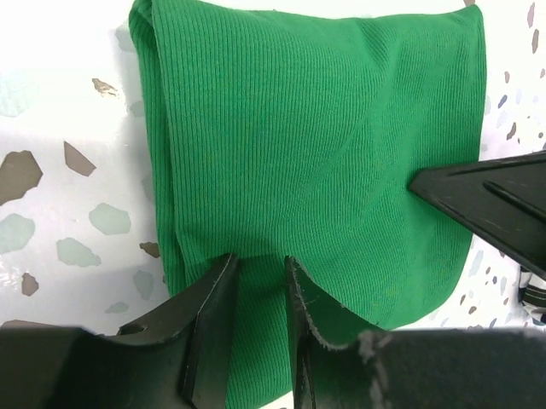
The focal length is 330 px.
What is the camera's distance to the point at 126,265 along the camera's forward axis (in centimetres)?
13.7

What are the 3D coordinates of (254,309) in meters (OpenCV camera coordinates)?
(-0.011, 0.047, 0.151)

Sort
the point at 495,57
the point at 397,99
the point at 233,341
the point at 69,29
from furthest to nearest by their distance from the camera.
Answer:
the point at 495,57 > the point at 397,99 > the point at 233,341 > the point at 69,29

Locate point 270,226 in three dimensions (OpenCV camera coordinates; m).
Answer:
(-0.003, 0.008, 0.147)

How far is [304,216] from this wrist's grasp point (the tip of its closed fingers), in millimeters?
29

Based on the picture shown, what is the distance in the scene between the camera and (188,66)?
0.115m

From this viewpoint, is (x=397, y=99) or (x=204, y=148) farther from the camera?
(x=397, y=99)

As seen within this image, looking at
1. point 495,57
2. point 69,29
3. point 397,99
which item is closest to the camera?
point 69,29

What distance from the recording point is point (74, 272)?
0.417ft

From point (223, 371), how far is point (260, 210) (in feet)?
0.206

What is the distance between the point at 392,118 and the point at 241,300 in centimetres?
11.9

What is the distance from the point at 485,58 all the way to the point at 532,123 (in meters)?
0.170

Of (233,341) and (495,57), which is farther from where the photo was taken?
(495,57)

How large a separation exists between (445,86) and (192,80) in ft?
0.464

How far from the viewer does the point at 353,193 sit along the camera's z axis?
0.164 m

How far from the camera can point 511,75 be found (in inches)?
10.94

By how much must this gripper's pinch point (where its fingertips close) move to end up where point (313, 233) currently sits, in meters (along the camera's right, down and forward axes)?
(0.025, -0.012, 0.011)

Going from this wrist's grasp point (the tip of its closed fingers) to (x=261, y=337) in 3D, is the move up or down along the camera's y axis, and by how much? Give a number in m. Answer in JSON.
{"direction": "down", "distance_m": 0.036}

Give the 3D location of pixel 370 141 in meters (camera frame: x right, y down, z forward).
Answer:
(0.045, -0.032, 0.162)

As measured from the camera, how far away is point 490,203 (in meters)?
0.166

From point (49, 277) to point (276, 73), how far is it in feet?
0.377

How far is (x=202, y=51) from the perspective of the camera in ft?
0.378

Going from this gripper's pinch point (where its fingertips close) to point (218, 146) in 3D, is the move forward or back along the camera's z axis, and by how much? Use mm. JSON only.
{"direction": "back", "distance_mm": 22}

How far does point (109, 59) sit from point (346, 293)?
0.492 feet

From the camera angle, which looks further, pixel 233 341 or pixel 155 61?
pixel 233 341

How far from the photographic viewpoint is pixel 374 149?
0.541ft

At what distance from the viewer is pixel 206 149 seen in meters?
0.124
